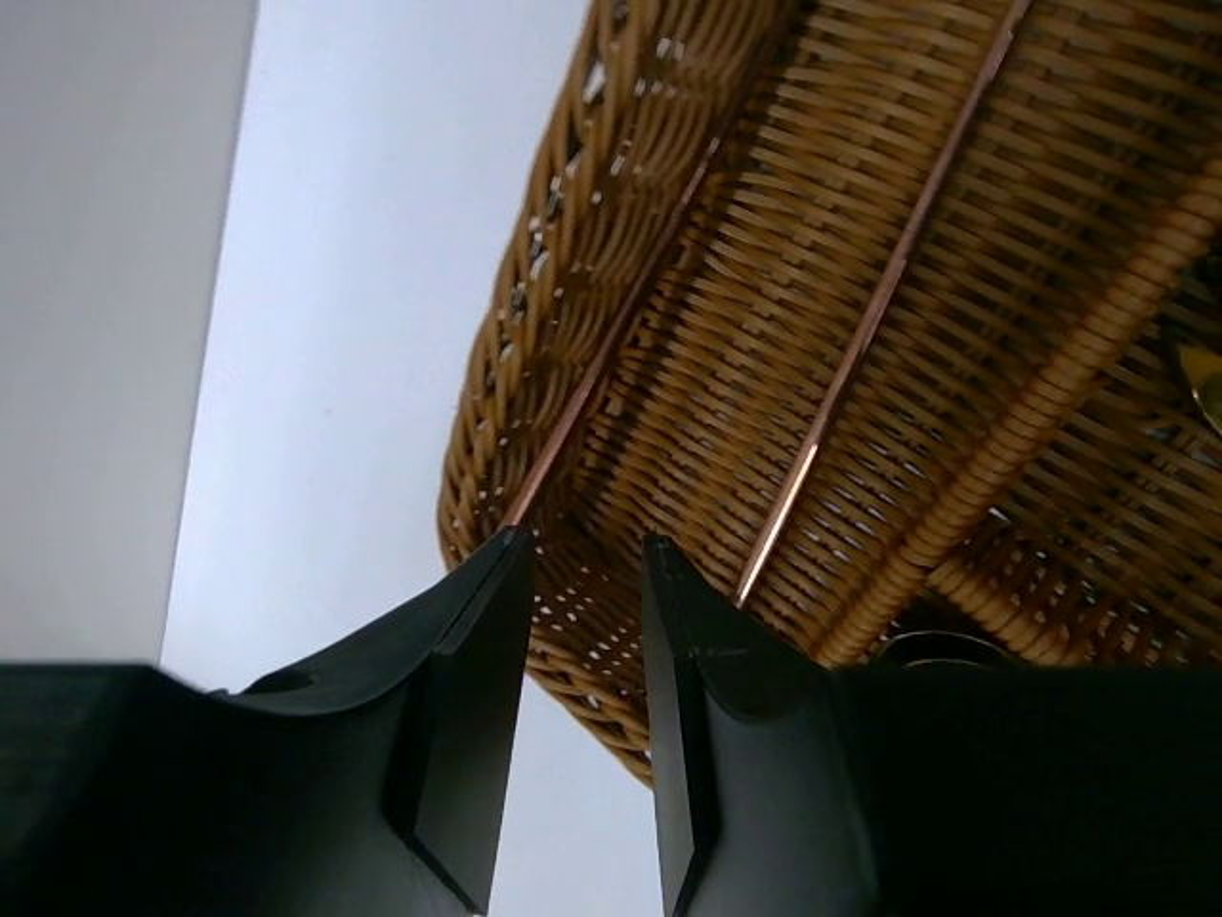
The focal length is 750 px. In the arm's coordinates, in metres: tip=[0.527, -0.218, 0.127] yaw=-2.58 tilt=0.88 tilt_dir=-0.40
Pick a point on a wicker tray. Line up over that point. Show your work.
Wicker tray: pixel (1020, 467)
Going straight down, the gripper lands at: (777, 467)
Error right in the image ~ 0.071 m
Error up in the image ~ 0.017 m
Image right, in the arm's axes = (cos(yaw), sin(yaw)) = (cos(-2.58), sin(-2.58)) = (-0.846, -0.533)
Image up, in the arm's axes = (-sin(yaw), cos(yaw)) = (0.533, -0.846)
Move = error right * image right + error up * image up = 0.071 * (-0.846, -0.533) + 0.017 * (0.533, -0.846) = (-0.051, -0.052) m
Goal = tip + move = (0.527, -0.218) + (-0.051, -0.052) = (0.476, -0.270) m
Distance to move = sqrt((-0.051)**2 + (-0.052)**2) = 0.073 m
Lined up already (within 0.02 m)? 0.073 >= 0.02, so no
